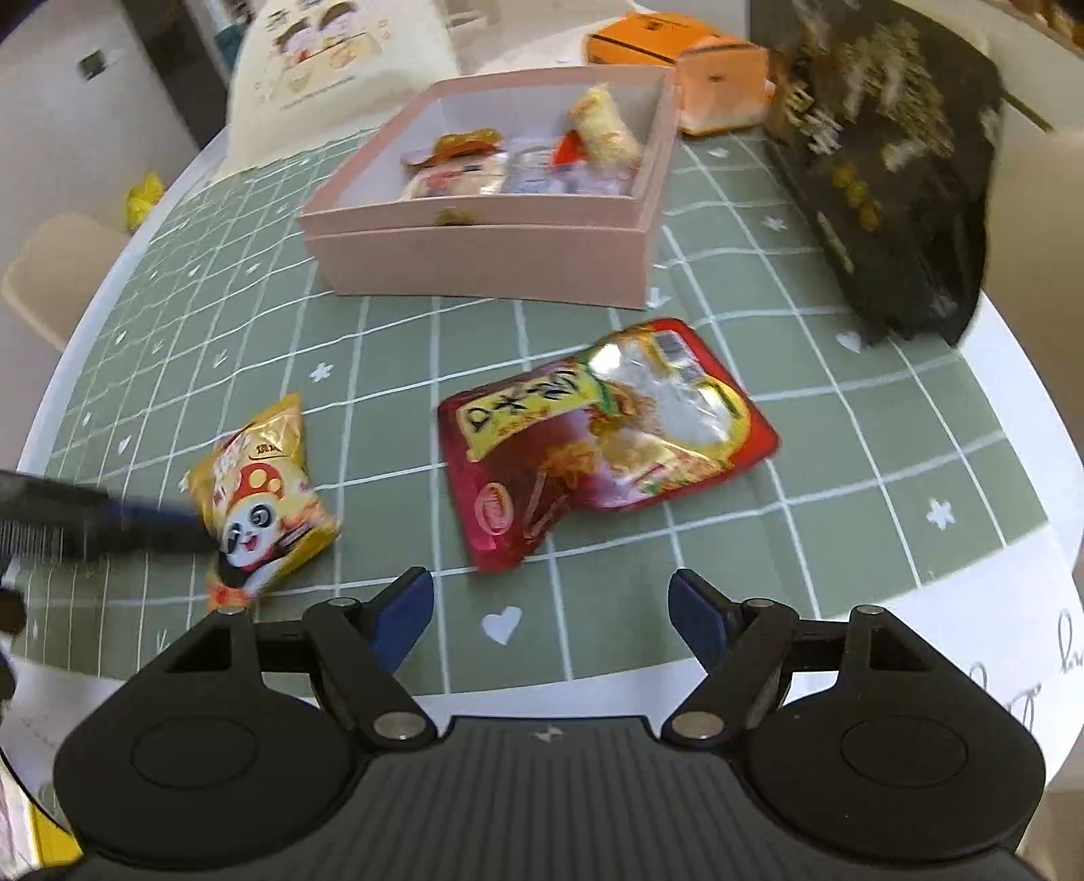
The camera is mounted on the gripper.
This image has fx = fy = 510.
[request] If you read the image row by row starting at the top edge, which of the white heart or the red snack packet @ (602, 441) comes up first?
A: the white heart B: the red snack packet
[reply] B: the red snack packet
[request] From the camera's spot, on which side of the yellow snack packet @ (261, 494) should I tell someone to look for the red snack packet @ (602, 441), left or right?
A: left B: right
[reply] B: right
[request] Sweeping the white heart farther from the yellow snack packet @ (261, 494): fingers go on which side of the white heart, right or left, in the camera view?
A: right B: left
[reply] B: left
